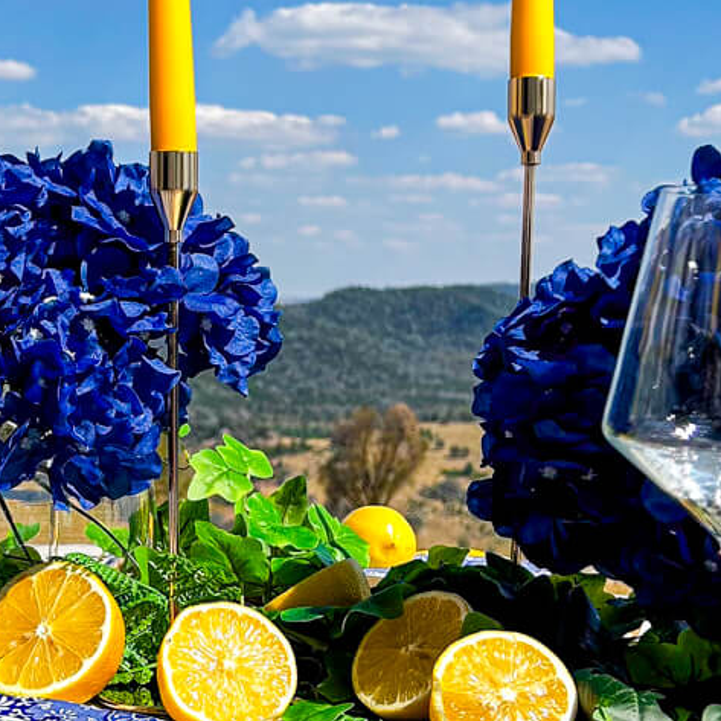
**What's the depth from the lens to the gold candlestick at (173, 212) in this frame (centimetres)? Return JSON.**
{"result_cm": 119.6}

